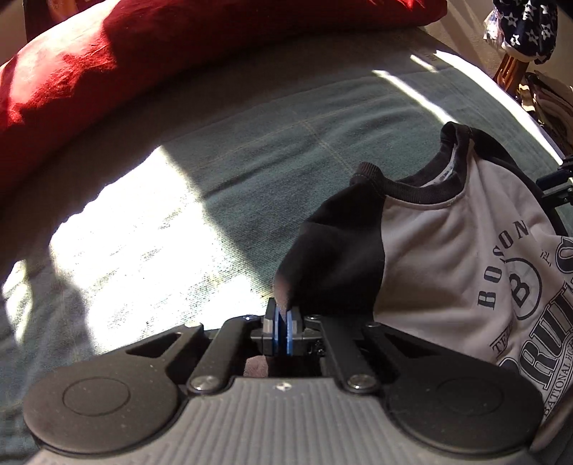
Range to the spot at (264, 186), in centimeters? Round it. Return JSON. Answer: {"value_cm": 24}
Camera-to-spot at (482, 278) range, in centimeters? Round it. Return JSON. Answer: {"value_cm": 20}
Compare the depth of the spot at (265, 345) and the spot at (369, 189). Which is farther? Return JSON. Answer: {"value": "spot at (369, 189)"}
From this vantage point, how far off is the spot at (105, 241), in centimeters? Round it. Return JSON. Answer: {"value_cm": 22}
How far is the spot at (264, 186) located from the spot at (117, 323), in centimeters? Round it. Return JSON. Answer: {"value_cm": 18}
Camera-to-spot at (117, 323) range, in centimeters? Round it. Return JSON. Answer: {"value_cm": 19}
